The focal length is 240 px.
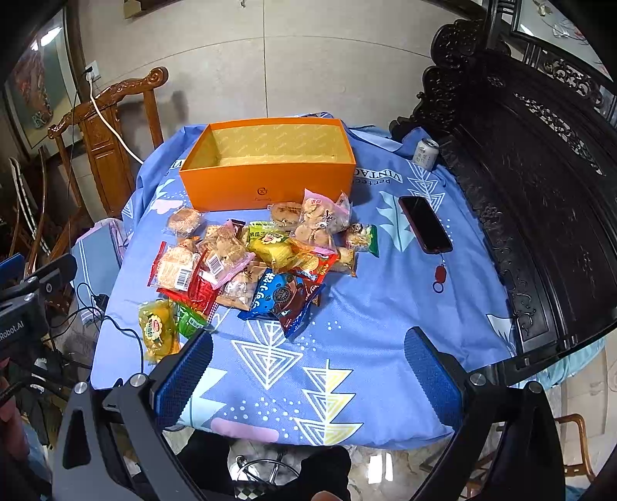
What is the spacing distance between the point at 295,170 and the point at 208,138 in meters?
0.281

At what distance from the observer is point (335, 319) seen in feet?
1.175

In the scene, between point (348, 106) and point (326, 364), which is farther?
point (348, 106)

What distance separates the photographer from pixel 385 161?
58.8 cm

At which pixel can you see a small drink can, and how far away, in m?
[425,152], 0.544 m

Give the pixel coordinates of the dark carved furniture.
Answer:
[540,192]

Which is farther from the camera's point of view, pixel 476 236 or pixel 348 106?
pixel 348 106

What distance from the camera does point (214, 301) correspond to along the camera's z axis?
35.3 cm

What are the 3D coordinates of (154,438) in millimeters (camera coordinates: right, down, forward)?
(-42, 47, 40)

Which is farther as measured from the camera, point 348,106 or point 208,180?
point 348,106

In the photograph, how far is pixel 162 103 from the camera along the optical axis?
554 millimetres

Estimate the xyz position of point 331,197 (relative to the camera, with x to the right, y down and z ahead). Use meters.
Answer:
(0.043, -0.131, 0.461)

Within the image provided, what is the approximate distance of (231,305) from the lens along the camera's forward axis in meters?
0.351

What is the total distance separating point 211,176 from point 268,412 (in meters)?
0.406

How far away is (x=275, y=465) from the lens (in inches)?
27.72

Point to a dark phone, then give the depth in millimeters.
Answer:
(424, 223), 472 millimeters

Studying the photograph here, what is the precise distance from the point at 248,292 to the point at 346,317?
155 mm

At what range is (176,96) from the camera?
21.48 inches

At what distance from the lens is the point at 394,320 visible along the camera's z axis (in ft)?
1.172

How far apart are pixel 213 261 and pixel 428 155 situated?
594 mm
